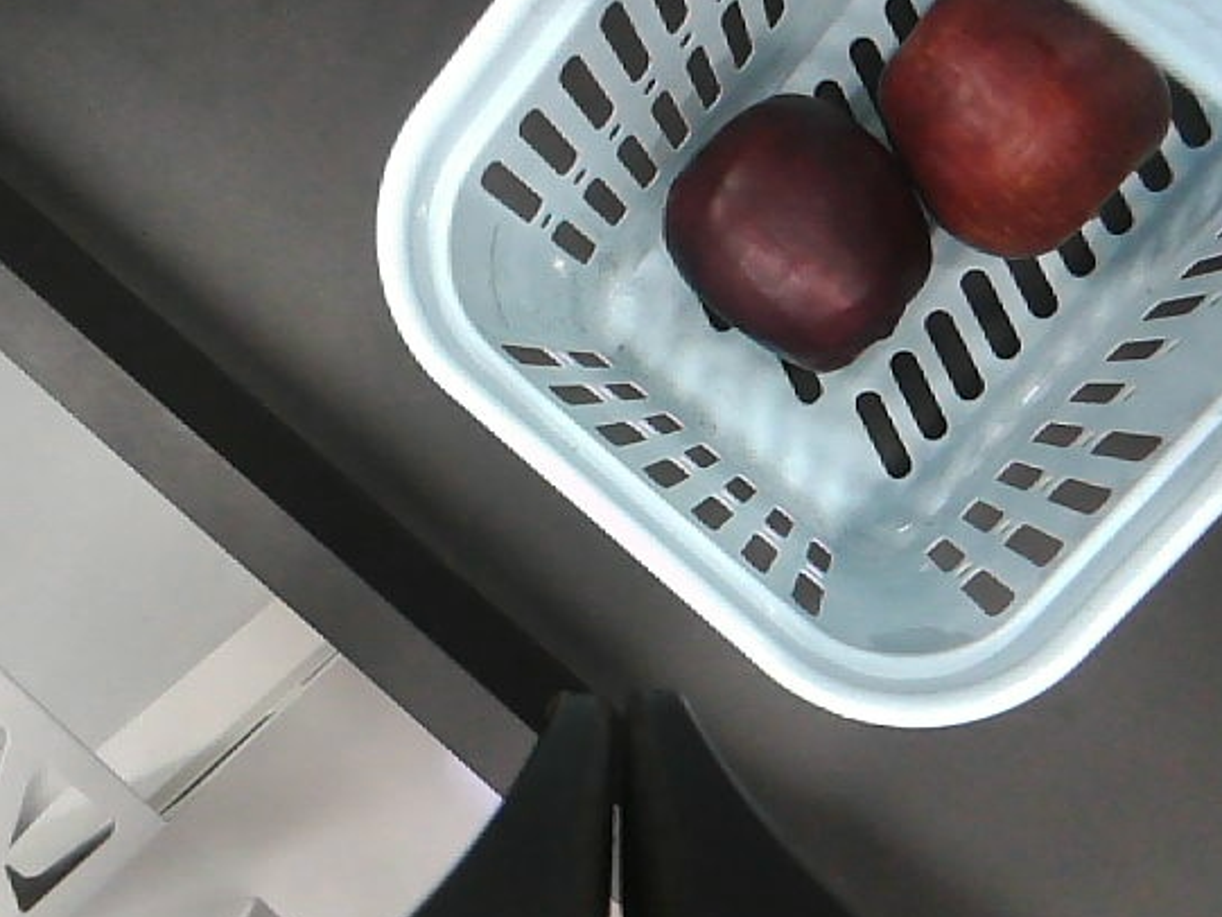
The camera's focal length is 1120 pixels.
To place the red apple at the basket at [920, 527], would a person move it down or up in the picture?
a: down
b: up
a
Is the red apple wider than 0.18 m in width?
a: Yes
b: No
b
